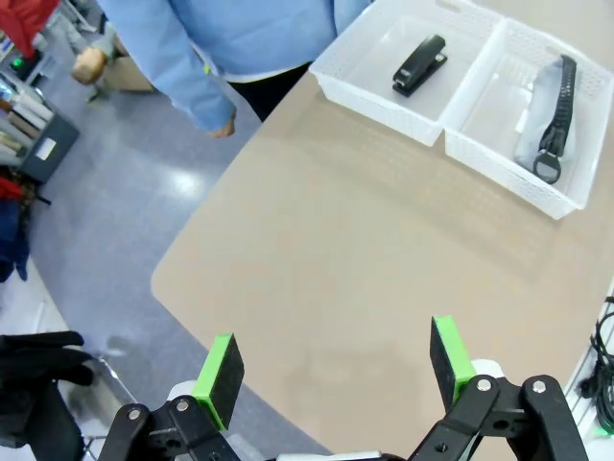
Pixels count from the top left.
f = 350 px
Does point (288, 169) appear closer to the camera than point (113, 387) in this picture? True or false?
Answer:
True
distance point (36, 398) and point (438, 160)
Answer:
Roughly 179.5 cm
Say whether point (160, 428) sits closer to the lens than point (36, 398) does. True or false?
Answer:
True
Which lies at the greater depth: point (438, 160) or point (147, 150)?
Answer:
Point (147, 150)
